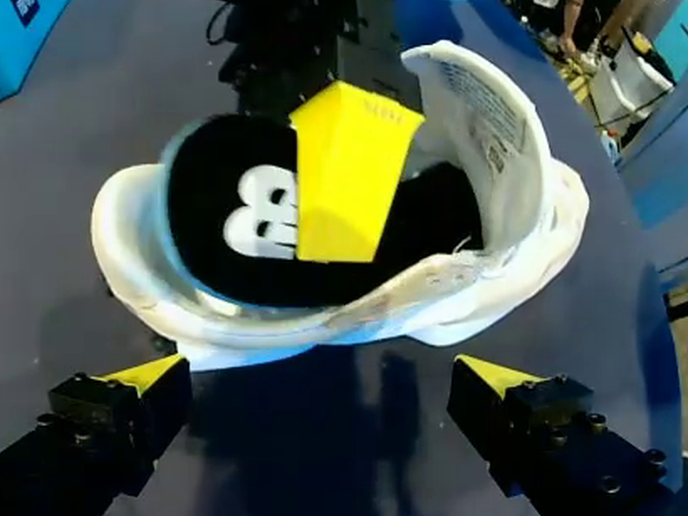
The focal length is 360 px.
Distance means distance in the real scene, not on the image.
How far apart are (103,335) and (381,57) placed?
0.727 ft

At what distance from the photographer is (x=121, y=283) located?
103mm

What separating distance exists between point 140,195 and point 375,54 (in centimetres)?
9.2

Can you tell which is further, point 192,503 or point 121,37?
point 121,37

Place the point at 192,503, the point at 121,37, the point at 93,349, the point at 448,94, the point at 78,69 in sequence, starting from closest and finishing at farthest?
1. the point at 448,94
2. the point at 192,503
3. the point at 93,349
4. the point at 78,69
5. the point at 121,37

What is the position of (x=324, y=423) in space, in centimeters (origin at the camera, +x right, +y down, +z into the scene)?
(-1.0, 9.7, 19.1)

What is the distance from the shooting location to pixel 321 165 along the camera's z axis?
3.27 inches

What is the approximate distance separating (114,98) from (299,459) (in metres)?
0.324

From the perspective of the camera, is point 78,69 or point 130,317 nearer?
point 130,317

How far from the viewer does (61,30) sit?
277 millimetres

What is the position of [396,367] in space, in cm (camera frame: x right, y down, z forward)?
(3.2, 6.7, 20.7)

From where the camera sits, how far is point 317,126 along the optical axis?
3.21 inches

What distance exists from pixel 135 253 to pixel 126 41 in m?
0.331

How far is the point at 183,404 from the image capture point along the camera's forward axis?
0.091 m

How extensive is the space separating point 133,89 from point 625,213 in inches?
19.33

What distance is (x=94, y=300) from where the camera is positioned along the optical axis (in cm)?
19.3

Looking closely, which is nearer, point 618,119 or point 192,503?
point 192,503

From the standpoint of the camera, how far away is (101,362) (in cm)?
18.1

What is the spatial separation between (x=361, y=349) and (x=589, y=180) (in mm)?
274

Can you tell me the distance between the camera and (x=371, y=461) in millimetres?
187

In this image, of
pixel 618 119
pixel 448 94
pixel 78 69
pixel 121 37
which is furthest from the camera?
pixel 618 119

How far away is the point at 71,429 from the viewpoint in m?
0.048

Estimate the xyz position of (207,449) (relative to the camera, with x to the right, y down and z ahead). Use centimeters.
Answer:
(-7.8, 11.5, 17.6)
